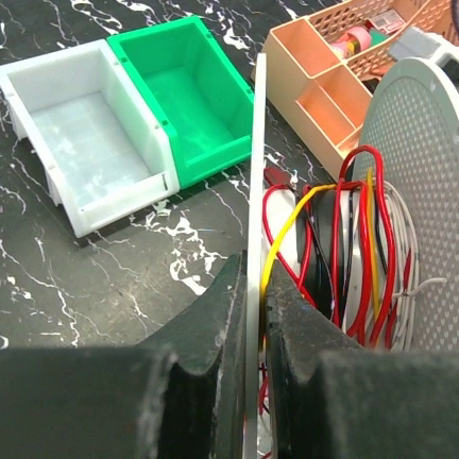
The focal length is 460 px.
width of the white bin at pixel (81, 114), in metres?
I'd put it at 0.120 m.
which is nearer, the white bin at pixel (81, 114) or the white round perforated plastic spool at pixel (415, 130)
Going with the white round perforated plastic spool.
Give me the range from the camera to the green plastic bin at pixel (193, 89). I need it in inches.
I'd estimate 24.0 in.
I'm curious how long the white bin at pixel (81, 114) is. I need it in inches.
I make the white bin at pixel (81, 114) about 7.3 in.
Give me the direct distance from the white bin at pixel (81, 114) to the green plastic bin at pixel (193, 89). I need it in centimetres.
roughly 14.8 cm
